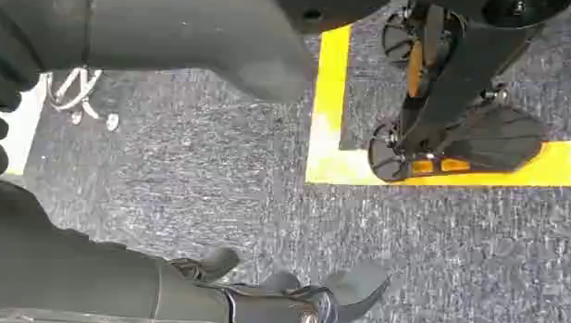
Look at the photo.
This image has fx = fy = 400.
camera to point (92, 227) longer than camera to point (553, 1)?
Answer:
Yes.
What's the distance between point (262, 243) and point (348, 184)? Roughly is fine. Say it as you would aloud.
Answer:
Two hundred two millimetres.
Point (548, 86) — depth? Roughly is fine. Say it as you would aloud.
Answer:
Five hundred sixty-eight millimetres.
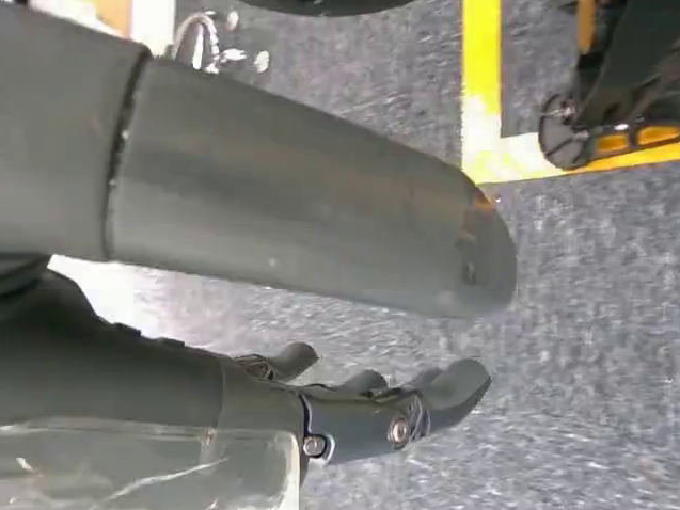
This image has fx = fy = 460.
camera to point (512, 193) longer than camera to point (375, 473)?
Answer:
No.
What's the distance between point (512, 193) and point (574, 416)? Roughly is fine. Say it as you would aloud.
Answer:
Three hundred three millimetres.
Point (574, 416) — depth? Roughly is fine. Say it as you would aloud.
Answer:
Five hundred sixty-nine millimetres.
